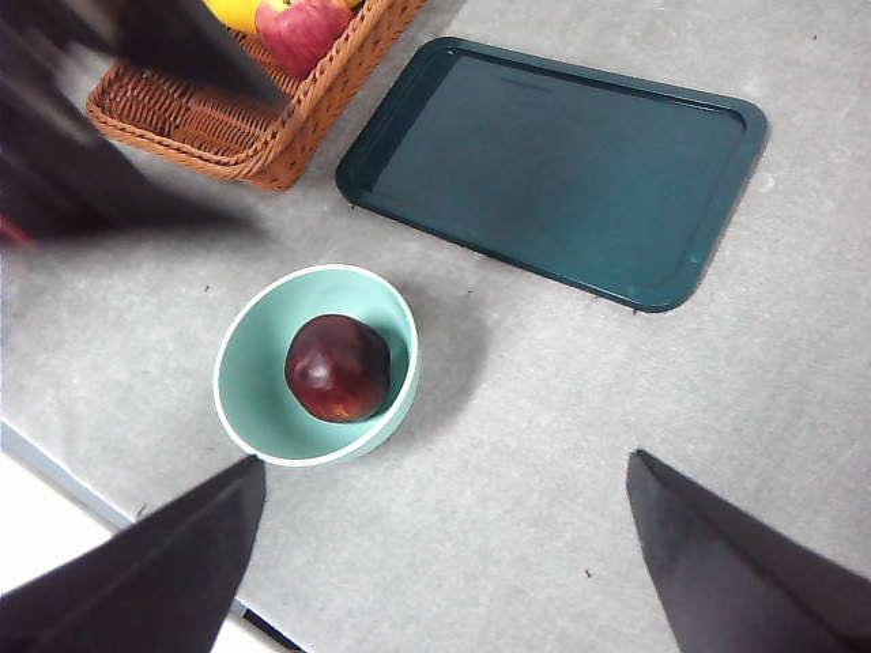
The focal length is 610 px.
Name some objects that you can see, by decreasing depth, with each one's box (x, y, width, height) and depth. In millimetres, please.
1. brown wicker basket: [86, 0, 339, 189]; 510 mm
2. red apple: [254, 0, 100, 79]; 445 mm
3. dark green tray: [336, 38, 430, 274]; 399 mm
4. mint green bowl: [214, 264, 205, 203]; 365 mm
5. dark red fruit: [284, 314, 107, 108]; 333 mm

